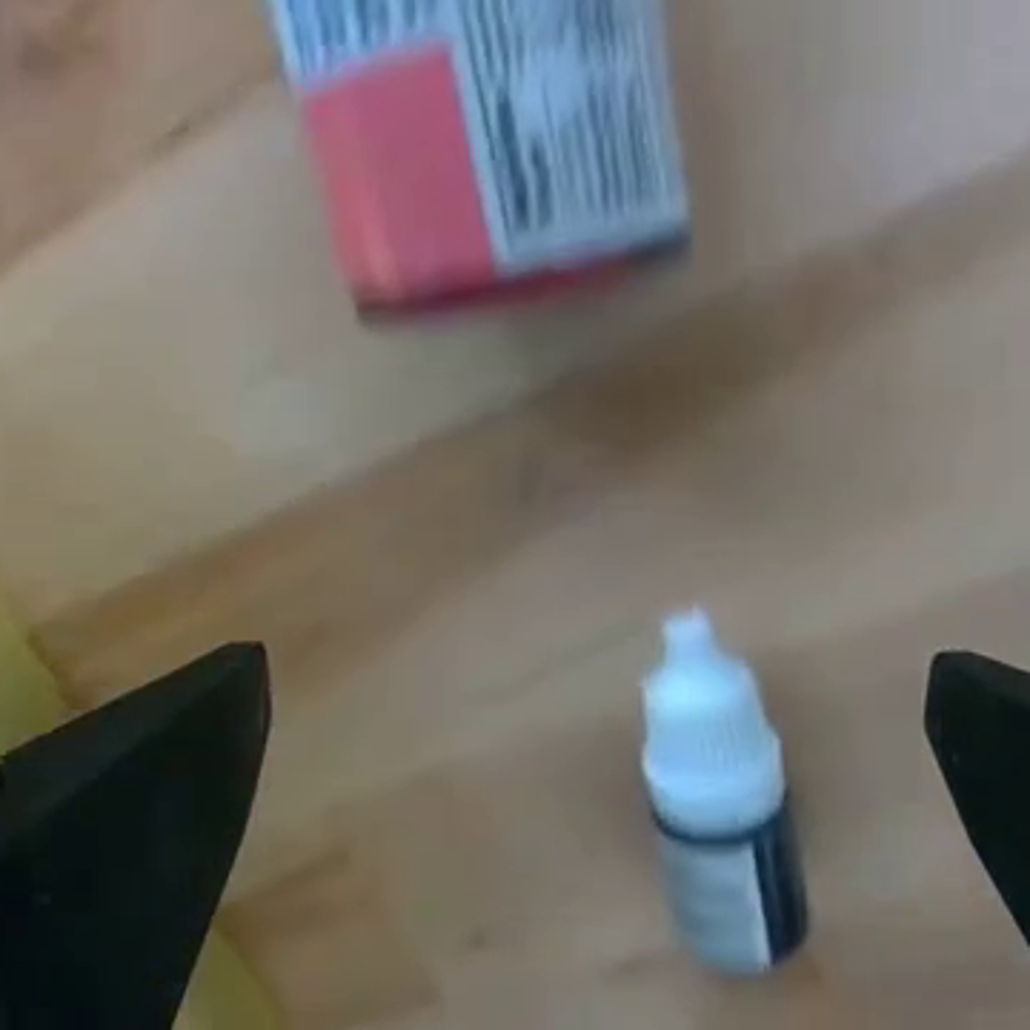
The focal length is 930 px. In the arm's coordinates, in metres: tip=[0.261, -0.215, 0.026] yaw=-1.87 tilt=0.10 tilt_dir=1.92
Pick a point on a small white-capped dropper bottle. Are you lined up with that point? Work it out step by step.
Small white-capped dropper bottle: pixel (716, 811)
Where the gripper would land: (603, 602)
Error right in the picture ≈ 0.015 m
Error up in the picture ≈ -0.019 m
Picture right, in the arm's axes = (cos(yaw), sin(yaw)) = (cos(-1.87), sin(-1.87)) = (-0.295, -0.956)
Picture up, in the arm's axes = (-sin(yaw), cos(yaw)) = (0.956, -0.295)
Move = error right × picture right + error up × picture up = 0.015 × (-0.295, -0.956) + (-0.019) × (0.956, -0.295) = (-0.023, -0.009) m
Target = tip + move = (0.261, -0.215) + (-0.023, -0.009) = (0.238, -0.224) m
Length of the move = √((-0.023)² + (-0.009)²) = 0.025 m
Lined up (within 0.02 m)? 0.025 ≥ 0.02, so no
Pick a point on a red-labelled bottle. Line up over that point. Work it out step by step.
Red-labelled bottle: pixel (487, 130)
Where the gripper would land: (603, 602)
Error right in the picture ≈ -0.011 m
Error up in the picture ≈ 0.060 m
Picture right, in the arm's axes = (cos(yaw), sin(yaw)) = (cos(-1.87), sin(-1.87)) = (-0.295, -0.956)
Picture up, in the arm's axes = (-sin(yaw), cos(yaw)) = (0.956, -0.295)
Move = error right × picture right + error up × picture up = -0.011 × (-0.295, -0.956) + 0.060 × (0.956, -0.295) = (0.061, -0.007) m
Target = tip + move = (0.261, -0.215) + (0.061, -0.007) = (0.322, -0.222) m
Length of the move = √(0.061² + (-0.007)²) = 0.061 m
Lined up already (within 0.02 m)? 0.061 ≥ 0.02, so no
